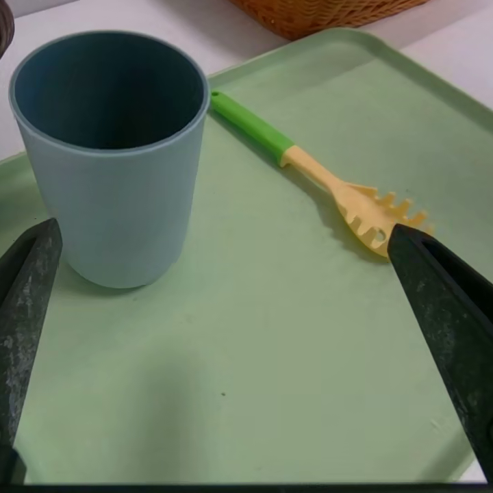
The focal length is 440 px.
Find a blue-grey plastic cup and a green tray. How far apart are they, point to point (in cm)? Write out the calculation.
Blue-grey plastic cup: at (109, 90), depth: about 19.2 cm
Green tray: at (242, 374), depth: about 20.9 cm
Offset across the image: about 14.2 cm
Depth offset = 20.9 - 19.2 = 1.7 cm
Distance = sqrt(offset across the image^2 + depth offset^2) = sqrt(14.2^2 + 1.7^2) = 14.3 cm
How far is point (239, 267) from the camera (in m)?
0.24
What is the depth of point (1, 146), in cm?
29.0
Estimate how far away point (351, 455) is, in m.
0.19
